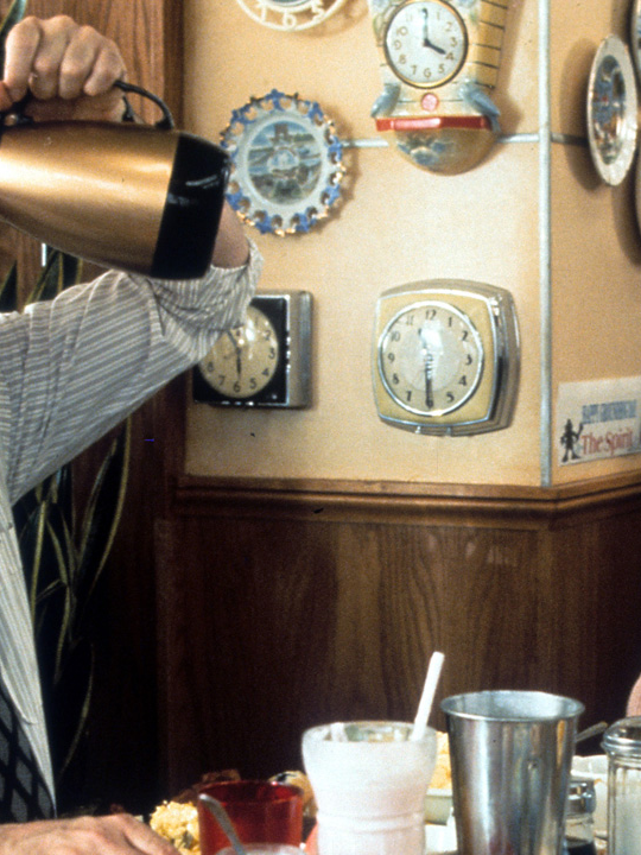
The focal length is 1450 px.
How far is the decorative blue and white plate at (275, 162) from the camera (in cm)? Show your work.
Endpoints: (277, 90), (278, 235)
True size ≈ 30.4 cm
Apparent size = √((278 - 277)² + (235 - 90)²) = 145 px
Distance = focal length × true size / apparent size = 1450 × 30.4 / 145 = 304.0 cm
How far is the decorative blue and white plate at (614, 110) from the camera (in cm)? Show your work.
Endpoints: (611, 34), (611, 185)
True size ≈ 32.9 cm
Apparent size = 185 - 34 = 151 px
Distance = focal length × true size / apparent size = 1450 × 32.9 / 151 = 315.9 cm
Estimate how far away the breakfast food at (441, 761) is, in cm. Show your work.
Endpoints: (446, 732), (438, 789)
True size ≈ 6.4 cm
Apparent size = √((446 - 438)² + (789 - 732)²) = 58 px
Distance = focal length × true size / apparent size = 1450 × 6.4 / 58 = 160.0 cm
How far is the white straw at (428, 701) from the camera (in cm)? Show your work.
Endpoints: (439, 651), (416, 740)
True size ≈ 7.7 cm
Apparent size = √((439 - 416)² + (740 - 651)²) = 92 px
Distance = focal length × true size / apparent size = 1450 × 7.7 / 92 = 121.4 cm
